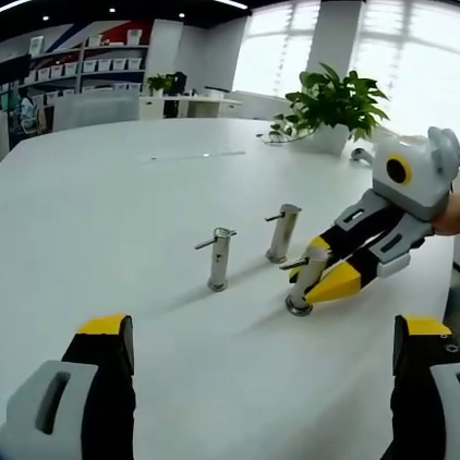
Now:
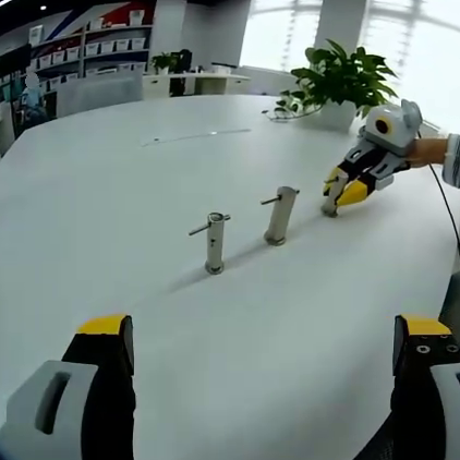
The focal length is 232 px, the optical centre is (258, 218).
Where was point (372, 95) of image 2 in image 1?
[364, 118]
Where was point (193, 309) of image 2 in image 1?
[196, 326]
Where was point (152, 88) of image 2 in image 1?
[146, 109]
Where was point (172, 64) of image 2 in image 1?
[167, 86]
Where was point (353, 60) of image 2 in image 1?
[346, 84]
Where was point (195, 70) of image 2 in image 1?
[189, 93]
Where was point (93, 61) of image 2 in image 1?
[89, 78]
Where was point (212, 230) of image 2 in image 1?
[218, 245]
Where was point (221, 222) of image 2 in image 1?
[228, 238]
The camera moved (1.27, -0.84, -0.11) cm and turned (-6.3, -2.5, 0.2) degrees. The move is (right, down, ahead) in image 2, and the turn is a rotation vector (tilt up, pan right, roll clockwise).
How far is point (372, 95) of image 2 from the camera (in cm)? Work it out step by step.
In image 1: (364, 118)
Lens distortion: too large to triangulate
Depth by eye ≈ 72.2 cm
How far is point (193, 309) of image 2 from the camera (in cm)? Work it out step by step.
In image 1: (196, 326)
Lens distortion: too large to triangulate
Depth by eye ≈ 18.2 cm
